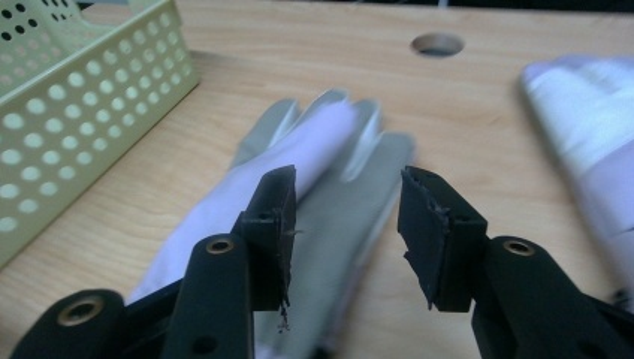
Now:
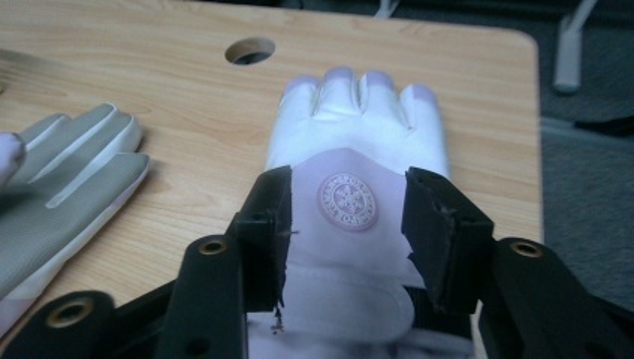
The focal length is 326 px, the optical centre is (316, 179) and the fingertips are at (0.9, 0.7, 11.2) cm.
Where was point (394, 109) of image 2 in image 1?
out of view
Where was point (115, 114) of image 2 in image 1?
[350, 99]
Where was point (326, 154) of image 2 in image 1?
out of view
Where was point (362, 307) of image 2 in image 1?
out of view
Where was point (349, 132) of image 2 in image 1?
out of view
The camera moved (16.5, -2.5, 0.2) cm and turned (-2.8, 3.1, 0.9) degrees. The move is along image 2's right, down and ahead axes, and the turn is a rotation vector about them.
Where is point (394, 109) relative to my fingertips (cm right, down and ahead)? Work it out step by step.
Match in image 1: out of view, so can't triangulate
Estimated depth ≈ 19.9 cm
Right of the camera = (x − centre x) × depth / focal length = (394 − 316) × 19.9 / 326 = 4.8 cm
Down from the camera = (y − centre y) × depth / focal length = (109 − 179) × 19.9 / 326 = -4.3 cm
Offset = (right, down, depth) − fingertips = (4.8, -4.3, 19.9) − (0.9, 0.7, 11.2) = (3.9, -5.0, 8.7) cm
Is that point where the fingertips would close? no
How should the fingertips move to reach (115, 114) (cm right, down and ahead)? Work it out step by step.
Match in image 1: (350, 99)
Lens distortion: small
Without the rotation = (350, 99) rotated by (2.8, -3.1, -0.9) degrees = (331, 82)
Disparity in x = 331 − 115 = 216 px
Pixels from centre = 331 − 316 = 15 px
Depth = (focal length × move right − pixels from centre × move ahead) / disparity = (326 × 16.5 − 15 × 0.2) / 216 = (5379 − 3) / 216 = 5376 / 216 = 24.9 cm
Right of the camera ≈ -15.5 cm
Down from the camera ≈ -5.0 cm
Offset = (right, down, depth) − fingertips = (-15.5, -5.0, 24.9) − (0.9, 0.7, 11.2) = (-16.4, -5.7, 13.7) cm
Is that point where the fingertips would close? no
